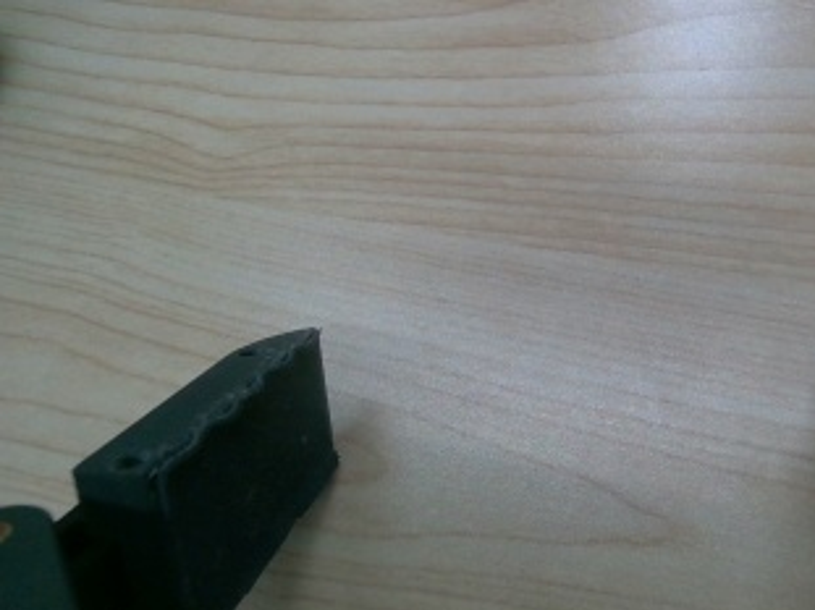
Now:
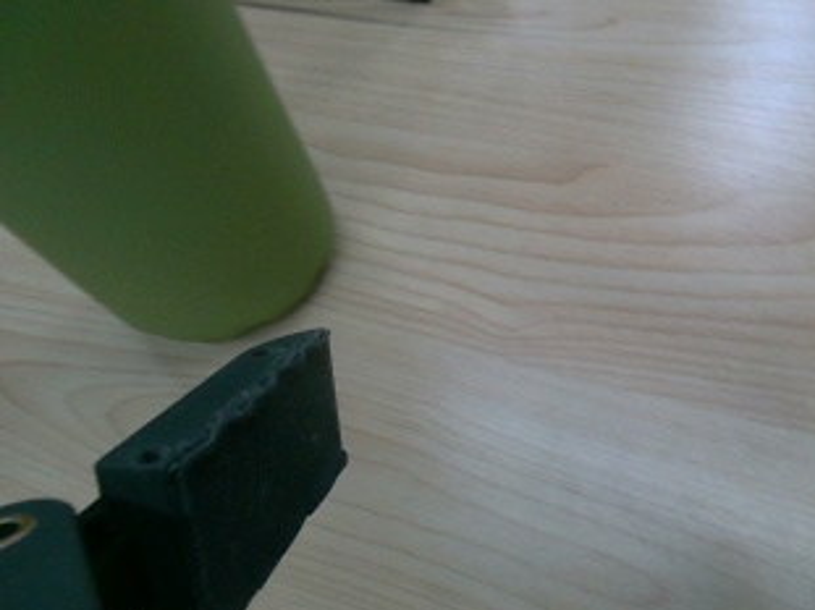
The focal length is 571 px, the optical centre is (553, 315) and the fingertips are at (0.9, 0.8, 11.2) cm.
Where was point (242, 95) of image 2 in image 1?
out of view
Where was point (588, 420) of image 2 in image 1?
[312, 259]
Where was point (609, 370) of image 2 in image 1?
[348, 198]
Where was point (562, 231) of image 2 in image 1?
[312, 40]
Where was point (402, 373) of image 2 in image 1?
[70, 220]
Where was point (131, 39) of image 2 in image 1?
out of view
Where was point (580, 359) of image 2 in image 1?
[312, 188]
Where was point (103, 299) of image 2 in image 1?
out of view
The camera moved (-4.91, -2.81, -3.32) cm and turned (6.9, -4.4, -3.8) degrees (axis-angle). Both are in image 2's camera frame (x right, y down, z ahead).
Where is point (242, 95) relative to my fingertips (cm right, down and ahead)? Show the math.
Match in image 1: out of view, so can't triangulate
Depth by eye ≈ 13.4 cm
Right of the camera = (x - centre x) × depth / focal length = (242 - 553) × 13.4 / 571 = -7.3 cm
Down from the camera = (y - centre y) × depth / focal length = (95 - 315) × 13.4 / 571 = -5.2 cm
Offset = (right, down, depth) - fingertips = (-7.3, -5.2, 13.4) - (0.9, 0.8, 11.2) = (-8.2, -6.0, 2.2) cm
Between the fingers? no
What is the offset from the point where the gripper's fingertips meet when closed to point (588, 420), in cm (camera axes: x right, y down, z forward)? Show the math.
Match in image 1: (312, 259)
Lens distortion: small
With the camera's turn undone = (312, 259) rotated by (-6.9, 4.4, 3.8) degrees = (365, 315)
Parallax in x = 365 - 588 = -223 px
Pixels from centre = 365 - 553 = -188 px
Depth = (focal length × move right - pixels from centre × move ahead) / parallax = (571 × (-4.91) - (-188) × (-3.32)) / (-223) = (-2803.61 - 624.16) / (-223) = -3427.77 / (-223) = 15.4 cm
Right of the camera = (x - centre x) × depth / focal length = (588 - 553) × 15.4 / 571 = 0.9 cm
Down from the camera = (y - centre y) × depth / focal length = (420 - 315) × 15.4 / 571 = 2.8 cm
Offset = (right, down, depth) - fingertips = (0.9, 2.8, 15.4) - (0.9, 0.8, 11.2) = (0.0, 2.0, 4.2) cm
Between the fingers? no
